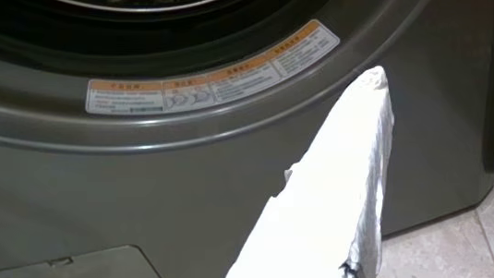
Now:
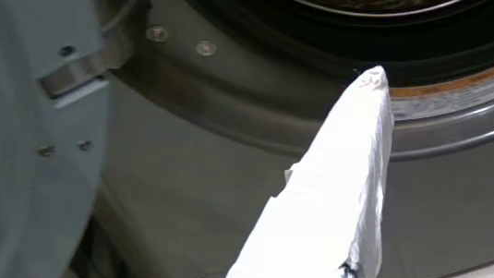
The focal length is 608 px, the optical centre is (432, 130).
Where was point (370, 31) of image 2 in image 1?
[128, 25]
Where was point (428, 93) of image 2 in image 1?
[183, 86]
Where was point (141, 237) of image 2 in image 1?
out of view
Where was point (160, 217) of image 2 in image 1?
out of view
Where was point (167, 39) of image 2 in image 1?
out of view
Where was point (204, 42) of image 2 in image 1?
out of view
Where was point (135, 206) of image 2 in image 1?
out of view
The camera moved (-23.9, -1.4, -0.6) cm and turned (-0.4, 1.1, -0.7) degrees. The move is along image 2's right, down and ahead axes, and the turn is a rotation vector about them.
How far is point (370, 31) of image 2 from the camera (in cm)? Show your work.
Match in image 1: (128, 25)
Lens distortion: small
Corrected for the turn = (128, 25) rotated by (0.4, -1.1, 0.7) degrees = (114, 16)
Disparity in x = 114 − 370 = -256 px
Pixels from centre = 114 − 432 = -318 px
Depth = (focal length × move right − pixels from centre × move ahead) / disparity = (608 × (-23.9) − (-318) × (-0.6)) / (-256) = (-14531.2 − 190.8) / (-256) = -14722 / (-256) = 57.5 cm
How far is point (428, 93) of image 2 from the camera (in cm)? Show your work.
Match in image 1: (183, 86)
Lens distortion: small
Corrected for the turn = (183, 86) rotated by (0.4, -1.1, 0.7) degrees = (170, 78)
Disparity in x = 170 − 428 = -258 px
Pixels from centre = 170 − 432 = -262 px
Depth = (focal length × move right − pixels from centre × move ahead) / disparity = (608 × (-23.9) − (-262) × (-0.6)) / (-258) = (-14531.2 − 157.2) / (-258) = -14688.4 / (-258) = 56.9 cm
